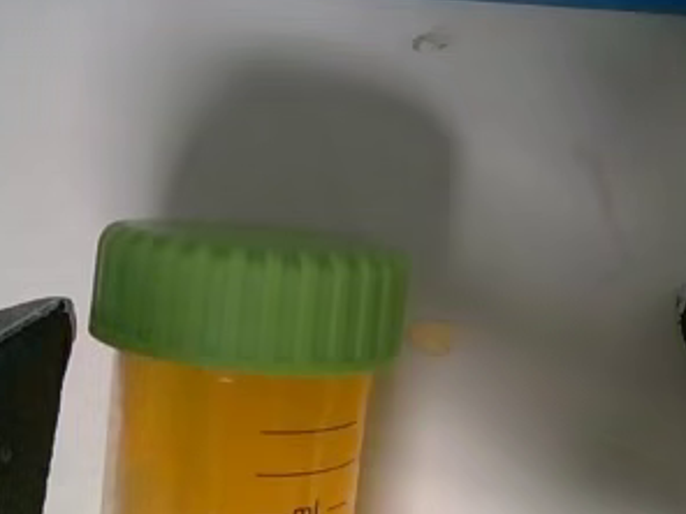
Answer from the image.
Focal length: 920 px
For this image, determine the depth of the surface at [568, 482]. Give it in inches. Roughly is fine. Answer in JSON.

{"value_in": 4}

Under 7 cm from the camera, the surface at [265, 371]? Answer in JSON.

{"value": false}

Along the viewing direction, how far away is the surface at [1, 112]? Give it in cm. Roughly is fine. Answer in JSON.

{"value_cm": 13}

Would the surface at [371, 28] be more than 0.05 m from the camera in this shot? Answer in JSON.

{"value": true}

